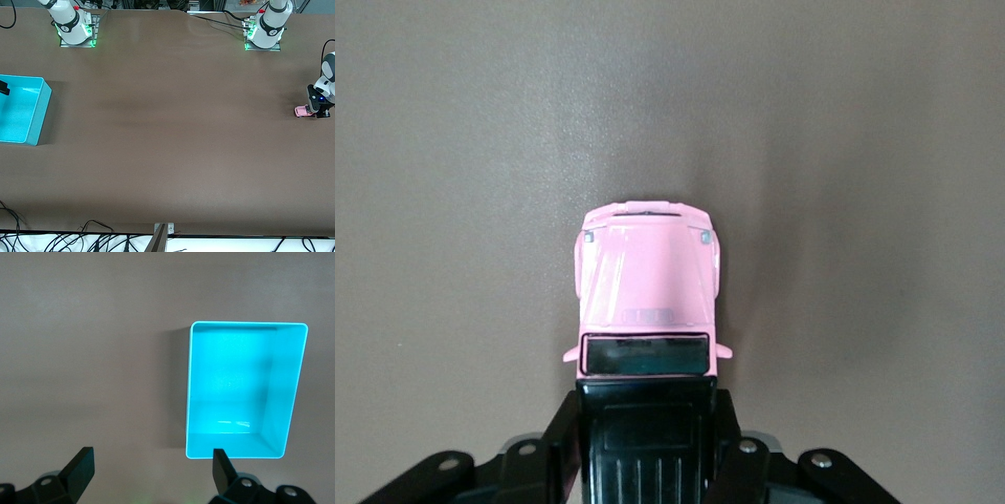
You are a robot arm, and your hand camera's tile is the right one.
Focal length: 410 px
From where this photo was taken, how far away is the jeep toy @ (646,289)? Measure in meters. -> about 0.134 meters
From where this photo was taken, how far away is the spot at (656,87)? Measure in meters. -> about 0.152 meters
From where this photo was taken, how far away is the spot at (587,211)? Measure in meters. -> about 0.161 meters
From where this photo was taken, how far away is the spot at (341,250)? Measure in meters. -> about 0.162 meters
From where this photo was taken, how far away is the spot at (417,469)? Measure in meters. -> about 0.105 meters
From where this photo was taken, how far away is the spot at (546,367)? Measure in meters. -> about 0.172 meters
